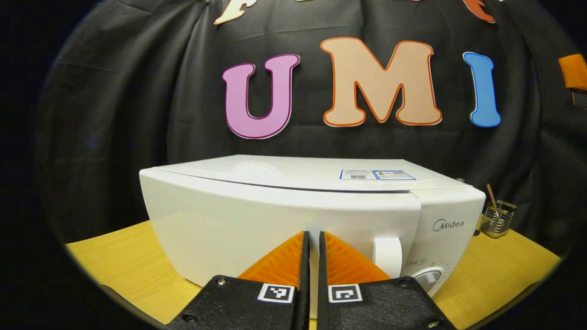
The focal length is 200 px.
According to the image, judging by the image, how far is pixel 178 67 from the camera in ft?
2.262

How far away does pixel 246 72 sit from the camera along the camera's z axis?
1.897 feet

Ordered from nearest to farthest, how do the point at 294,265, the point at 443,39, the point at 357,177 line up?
the point at 294,265
the point at 357,177
the point at 443,39

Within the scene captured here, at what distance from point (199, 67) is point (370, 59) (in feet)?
2.299

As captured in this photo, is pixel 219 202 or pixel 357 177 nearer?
pixel 219 202

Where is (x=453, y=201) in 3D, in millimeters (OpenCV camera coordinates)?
(133, 40, 120)

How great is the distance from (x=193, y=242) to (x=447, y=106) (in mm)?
663

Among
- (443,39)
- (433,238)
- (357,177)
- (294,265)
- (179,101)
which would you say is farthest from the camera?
(179,101)

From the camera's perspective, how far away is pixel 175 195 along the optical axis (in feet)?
0.583

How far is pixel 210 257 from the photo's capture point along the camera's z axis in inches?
7.18

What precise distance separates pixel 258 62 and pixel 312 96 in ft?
0.821

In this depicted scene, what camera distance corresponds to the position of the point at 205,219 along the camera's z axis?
0.561ft

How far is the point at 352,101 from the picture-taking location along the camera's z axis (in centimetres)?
46.9

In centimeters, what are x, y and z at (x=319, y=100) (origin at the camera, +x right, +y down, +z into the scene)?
(6.8, -20.1, 50.0)

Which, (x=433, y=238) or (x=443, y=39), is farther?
(x=443, y=39)

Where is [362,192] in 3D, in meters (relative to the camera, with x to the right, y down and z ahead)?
(0.060, 0.028, 0.160)

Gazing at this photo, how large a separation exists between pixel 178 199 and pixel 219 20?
976 mm

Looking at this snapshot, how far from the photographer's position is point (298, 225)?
0.145 meters

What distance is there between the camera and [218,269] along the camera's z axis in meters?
0.183

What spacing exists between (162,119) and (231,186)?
0.765 meters

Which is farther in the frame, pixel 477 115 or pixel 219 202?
pixel 477 115

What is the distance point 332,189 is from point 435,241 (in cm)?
11.7

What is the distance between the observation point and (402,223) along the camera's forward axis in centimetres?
12.8
